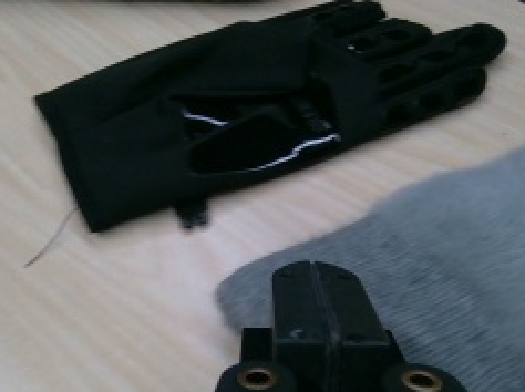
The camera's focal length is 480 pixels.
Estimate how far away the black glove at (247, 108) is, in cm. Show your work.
Physical size ≈ 18.6 cm
Edges: (66, 181), (435, 33)
Size in the image = √((435 − 66)² + (181 − 33)²) = 398 px
Depth = focal length × physical size ÷ size in the image = 480 × 18.6 ÷ 398 = 22.4 cm
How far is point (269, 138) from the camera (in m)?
0.204
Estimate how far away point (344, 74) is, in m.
0.218
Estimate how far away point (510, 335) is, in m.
0.143
